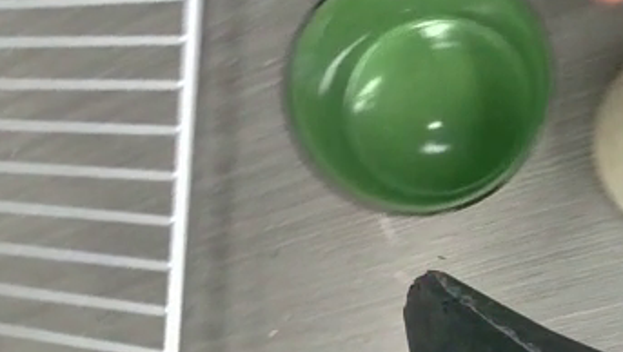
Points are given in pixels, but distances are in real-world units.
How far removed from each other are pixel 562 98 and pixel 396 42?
11.8cm

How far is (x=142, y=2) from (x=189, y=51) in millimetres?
100

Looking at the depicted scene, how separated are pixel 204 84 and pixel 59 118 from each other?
0.321ft

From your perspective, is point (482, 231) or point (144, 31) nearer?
point (482, 231)

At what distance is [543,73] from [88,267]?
28.9cm

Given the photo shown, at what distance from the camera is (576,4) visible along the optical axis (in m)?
0.40

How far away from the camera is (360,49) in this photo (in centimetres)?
32.7

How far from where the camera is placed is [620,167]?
35.9 centimetres

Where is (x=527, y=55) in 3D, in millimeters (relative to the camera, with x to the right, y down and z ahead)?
(78, -44, 305)

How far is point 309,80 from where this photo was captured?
1.070ft

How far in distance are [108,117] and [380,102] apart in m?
0.20

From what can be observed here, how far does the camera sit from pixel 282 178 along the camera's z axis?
1.435 ft

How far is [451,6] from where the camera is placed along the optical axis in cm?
31.7

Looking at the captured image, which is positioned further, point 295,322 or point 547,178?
point 295,322

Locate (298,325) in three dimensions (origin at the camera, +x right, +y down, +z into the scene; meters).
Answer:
(-0.008, 0.082, 0.435)

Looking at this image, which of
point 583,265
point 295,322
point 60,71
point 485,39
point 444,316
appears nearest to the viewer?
point 444,316

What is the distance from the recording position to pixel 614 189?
0.39m

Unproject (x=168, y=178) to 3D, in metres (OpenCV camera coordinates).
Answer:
(-0.084, 0.002, 0.451)

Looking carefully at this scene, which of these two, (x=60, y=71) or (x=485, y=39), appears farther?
(x=60, y=71)

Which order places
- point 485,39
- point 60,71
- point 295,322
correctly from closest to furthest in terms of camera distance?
point 485,39 → point 295,322 → point 60,71

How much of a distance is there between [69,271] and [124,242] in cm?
4.2

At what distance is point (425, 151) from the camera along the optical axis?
329 mm

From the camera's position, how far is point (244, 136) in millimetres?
443
